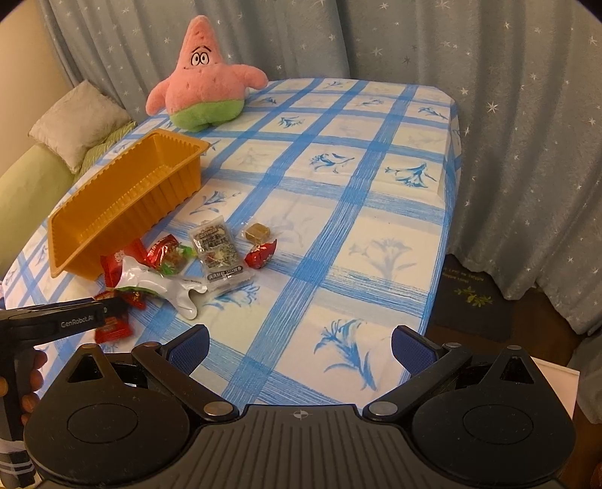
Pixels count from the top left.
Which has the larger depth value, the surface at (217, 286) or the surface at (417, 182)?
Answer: The surface at (417, 182).
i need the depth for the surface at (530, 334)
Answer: 80.7 centimeters.
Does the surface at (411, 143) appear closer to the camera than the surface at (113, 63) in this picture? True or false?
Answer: True.
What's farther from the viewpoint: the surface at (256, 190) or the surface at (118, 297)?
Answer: The surface at (256, 190).
